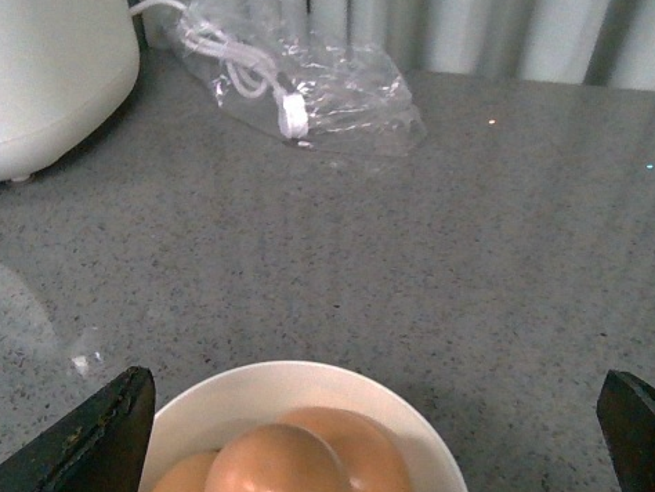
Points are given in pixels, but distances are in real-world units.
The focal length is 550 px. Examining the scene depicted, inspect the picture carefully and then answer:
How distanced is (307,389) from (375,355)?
0.238 ft

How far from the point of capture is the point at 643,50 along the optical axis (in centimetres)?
49.9

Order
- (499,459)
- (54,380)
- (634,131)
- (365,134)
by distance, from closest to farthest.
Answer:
1. (499,459)
2. (54,380)
3. (365,134)
4. (634,131)

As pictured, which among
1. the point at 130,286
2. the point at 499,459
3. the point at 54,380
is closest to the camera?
the point at 499,459

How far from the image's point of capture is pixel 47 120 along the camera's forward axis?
0.345 metres

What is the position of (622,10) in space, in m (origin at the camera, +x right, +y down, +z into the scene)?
(0.261, -0.208, 0.492)

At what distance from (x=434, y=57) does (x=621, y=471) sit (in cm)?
49.8

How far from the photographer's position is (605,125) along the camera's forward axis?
460mm

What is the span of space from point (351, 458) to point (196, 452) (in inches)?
2.19

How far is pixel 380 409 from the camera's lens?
0.656 feet

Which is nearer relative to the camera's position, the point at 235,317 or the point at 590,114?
the point at 235,317

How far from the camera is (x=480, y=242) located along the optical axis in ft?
1.124

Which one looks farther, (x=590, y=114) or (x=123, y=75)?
(x=590, y=114)

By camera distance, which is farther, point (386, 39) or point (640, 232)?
point (386, 39)

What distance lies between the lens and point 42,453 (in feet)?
0.238

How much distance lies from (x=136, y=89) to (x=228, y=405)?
15.06 inches

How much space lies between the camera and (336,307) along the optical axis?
0.976 ft

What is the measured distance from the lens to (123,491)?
8.7 cm

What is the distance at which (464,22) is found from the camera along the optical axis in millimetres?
502

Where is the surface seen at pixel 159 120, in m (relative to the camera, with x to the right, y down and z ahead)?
(-0.139, -0.103, 0.456)

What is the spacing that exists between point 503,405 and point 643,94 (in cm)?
38.7

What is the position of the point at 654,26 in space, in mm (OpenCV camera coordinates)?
(284, -191, 484)

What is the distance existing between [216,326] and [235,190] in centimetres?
12.6
